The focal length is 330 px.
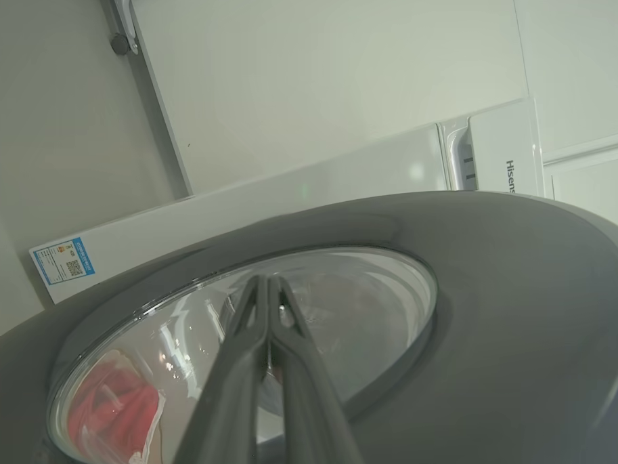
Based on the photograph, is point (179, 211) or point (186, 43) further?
point (186, 43)

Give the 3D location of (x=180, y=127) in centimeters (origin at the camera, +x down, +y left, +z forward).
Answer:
(-33.6, 40.8, 102.9)

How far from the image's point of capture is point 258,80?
98.4 centimetres

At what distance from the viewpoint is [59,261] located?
0.508m

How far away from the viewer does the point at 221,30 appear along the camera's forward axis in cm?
95.2

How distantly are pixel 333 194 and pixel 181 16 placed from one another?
2.809 ft

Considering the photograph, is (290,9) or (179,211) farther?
(290,9)

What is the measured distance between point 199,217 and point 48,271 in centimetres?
29.8

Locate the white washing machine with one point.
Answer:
(302, 185)

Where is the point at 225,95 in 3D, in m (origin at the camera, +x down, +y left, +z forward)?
(-0.412, 0.250, 0.998)

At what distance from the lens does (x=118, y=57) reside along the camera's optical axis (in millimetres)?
892

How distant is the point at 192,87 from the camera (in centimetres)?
99.6

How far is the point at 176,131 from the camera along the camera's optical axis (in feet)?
3.390

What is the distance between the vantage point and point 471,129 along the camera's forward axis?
0.440 m

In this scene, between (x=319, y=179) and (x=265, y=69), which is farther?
(x=265, y=69)

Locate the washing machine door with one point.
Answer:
(504, 315)

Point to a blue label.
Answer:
(62, 260)

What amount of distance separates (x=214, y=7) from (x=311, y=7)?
0.273 meters

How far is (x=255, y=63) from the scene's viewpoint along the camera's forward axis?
972mm

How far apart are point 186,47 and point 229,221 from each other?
767 millimetres
